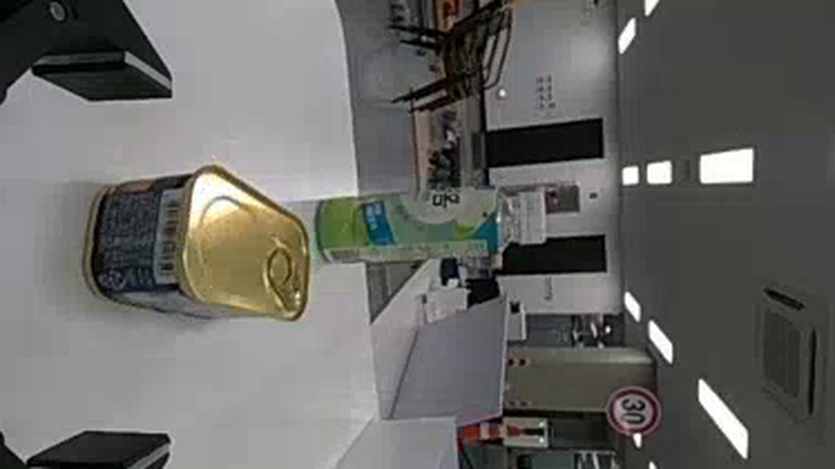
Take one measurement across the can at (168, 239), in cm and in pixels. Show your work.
True size ≈ 10.7 cm
Opposite edges: (88, 238), (309, 243)
Size in pixels = √((309 − 88)² + (243 − 238)²) = 221 px
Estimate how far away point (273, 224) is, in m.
0.239
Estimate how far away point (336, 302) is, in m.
0.439
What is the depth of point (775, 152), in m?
3.640
